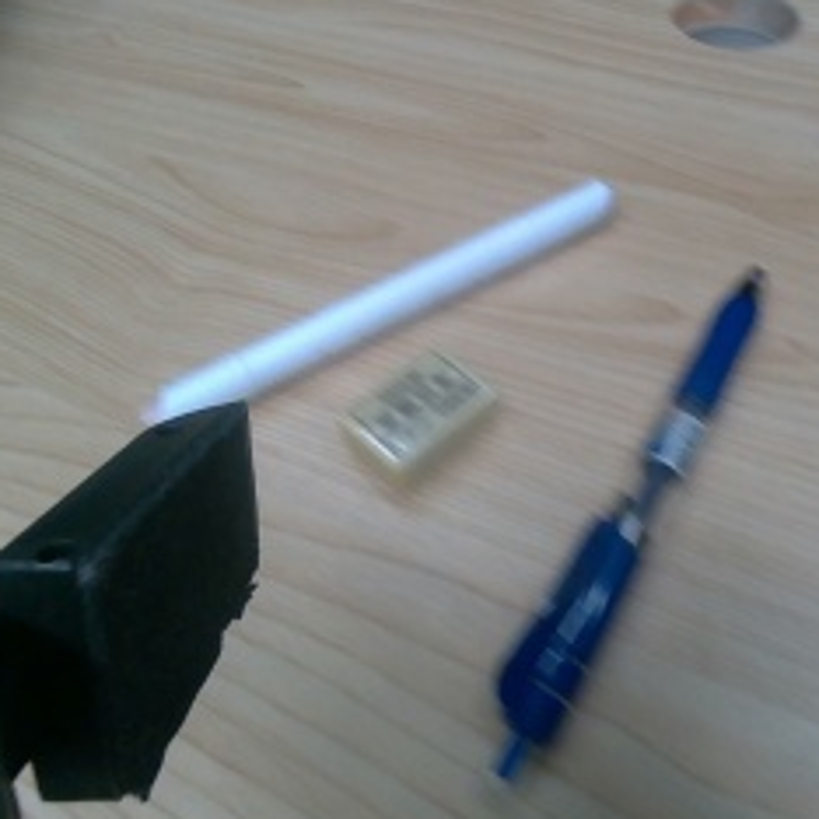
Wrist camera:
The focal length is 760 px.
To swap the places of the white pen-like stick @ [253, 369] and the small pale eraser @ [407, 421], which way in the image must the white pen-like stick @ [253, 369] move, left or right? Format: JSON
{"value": "right"}

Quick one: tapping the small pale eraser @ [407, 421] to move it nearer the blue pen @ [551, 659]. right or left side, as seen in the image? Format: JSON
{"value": "left"}

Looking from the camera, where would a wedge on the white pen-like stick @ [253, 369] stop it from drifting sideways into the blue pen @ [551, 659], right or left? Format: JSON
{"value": "right"}

